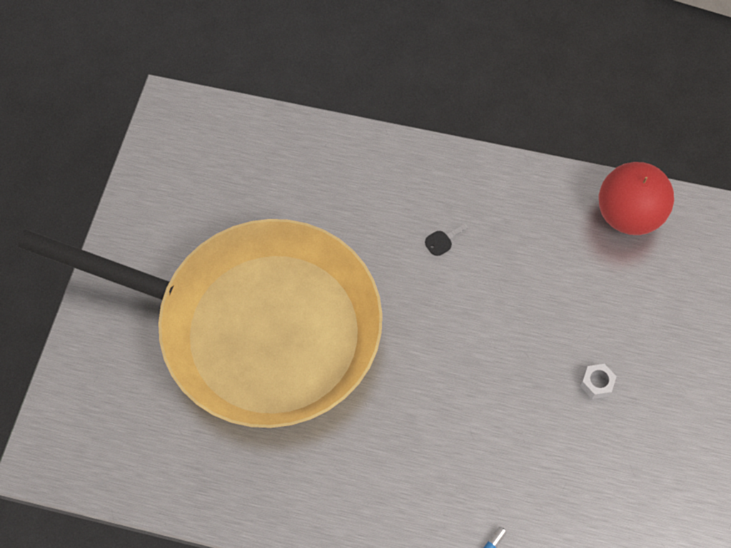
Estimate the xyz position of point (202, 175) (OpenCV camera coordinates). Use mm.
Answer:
(-194, -117, 1245)

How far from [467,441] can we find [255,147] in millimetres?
434

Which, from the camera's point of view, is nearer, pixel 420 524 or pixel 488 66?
pixel 420 524

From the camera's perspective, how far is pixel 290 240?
1.183 metres

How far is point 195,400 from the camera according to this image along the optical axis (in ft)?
3.563

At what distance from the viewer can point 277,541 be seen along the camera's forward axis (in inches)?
42.20

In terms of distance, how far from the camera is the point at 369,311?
3.749 ft

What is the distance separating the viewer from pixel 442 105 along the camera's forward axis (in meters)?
2.027

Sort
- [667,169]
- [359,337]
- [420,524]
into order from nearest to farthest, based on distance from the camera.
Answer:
[420,524], [359,337], [667,169]

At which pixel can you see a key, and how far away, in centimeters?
[442,240], 120.5 centimeters

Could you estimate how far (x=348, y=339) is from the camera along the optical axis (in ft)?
3.792

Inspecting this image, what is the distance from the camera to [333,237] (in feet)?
3.808

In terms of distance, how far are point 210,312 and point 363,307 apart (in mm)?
172

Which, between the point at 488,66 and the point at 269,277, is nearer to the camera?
the point at 269,277

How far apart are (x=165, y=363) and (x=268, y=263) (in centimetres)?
16.1

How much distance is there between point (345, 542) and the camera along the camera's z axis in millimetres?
1071

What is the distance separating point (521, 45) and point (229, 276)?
1108mm

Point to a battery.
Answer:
[496, 538]

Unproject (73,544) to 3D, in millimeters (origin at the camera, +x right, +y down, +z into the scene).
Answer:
(-472, 438, 1694)
